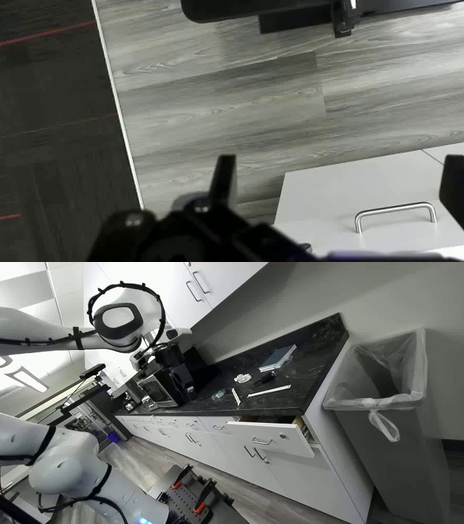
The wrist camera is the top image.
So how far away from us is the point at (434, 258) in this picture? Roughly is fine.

9 cm.

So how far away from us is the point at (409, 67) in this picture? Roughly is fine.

113 cm.

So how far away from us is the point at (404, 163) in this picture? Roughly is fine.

98 cm.

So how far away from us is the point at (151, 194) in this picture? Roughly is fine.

135 cm.

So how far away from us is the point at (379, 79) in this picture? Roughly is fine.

115 cm.

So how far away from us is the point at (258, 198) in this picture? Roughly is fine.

128 cm.

